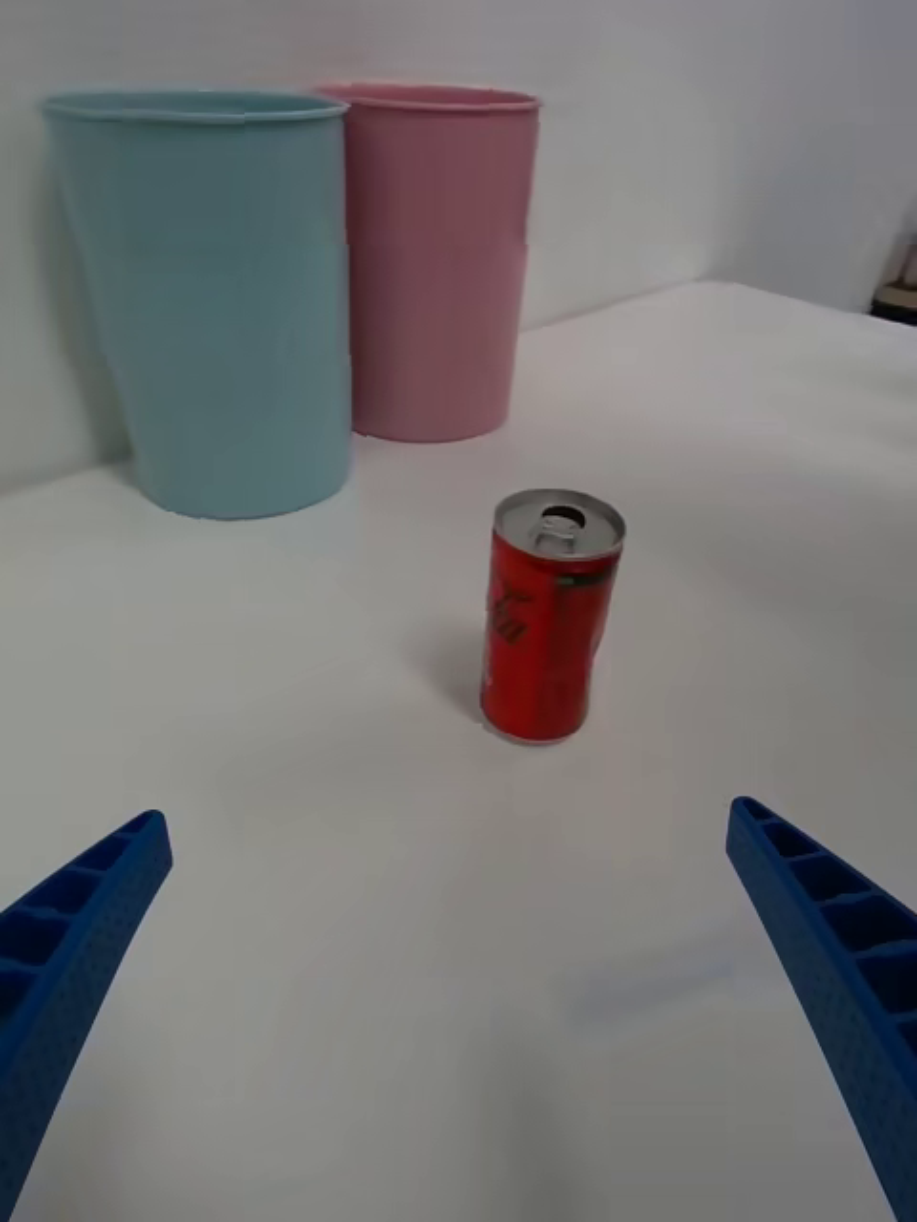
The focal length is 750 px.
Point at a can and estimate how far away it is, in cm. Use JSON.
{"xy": [553, 617], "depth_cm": 29.2}
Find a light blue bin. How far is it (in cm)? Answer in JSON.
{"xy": [209, 308], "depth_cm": 40.3}
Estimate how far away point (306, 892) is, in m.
0.275
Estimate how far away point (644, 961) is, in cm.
25.5
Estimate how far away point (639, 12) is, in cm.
69.4
